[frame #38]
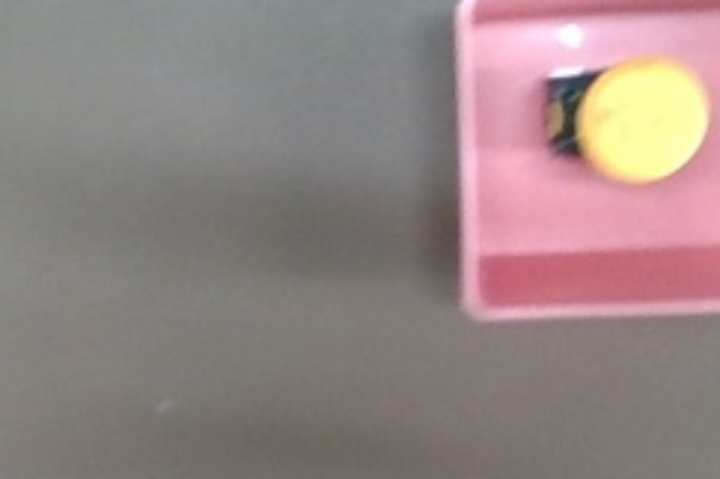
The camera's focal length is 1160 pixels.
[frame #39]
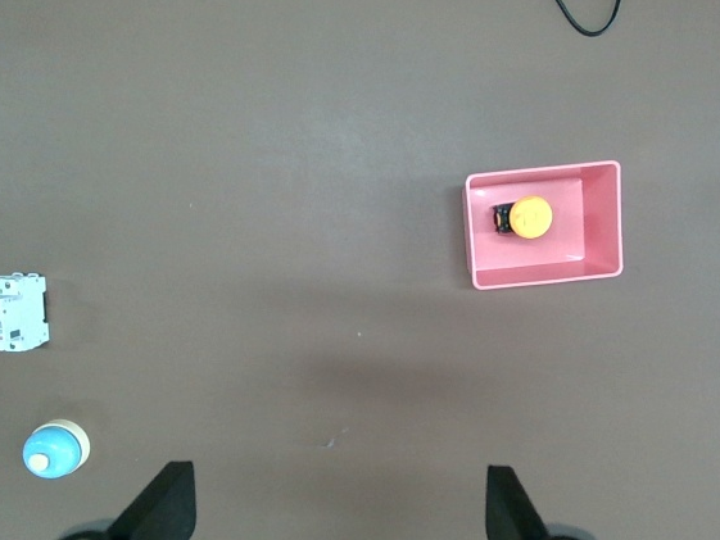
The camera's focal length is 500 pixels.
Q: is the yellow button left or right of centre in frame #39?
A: right
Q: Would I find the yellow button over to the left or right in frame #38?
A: right
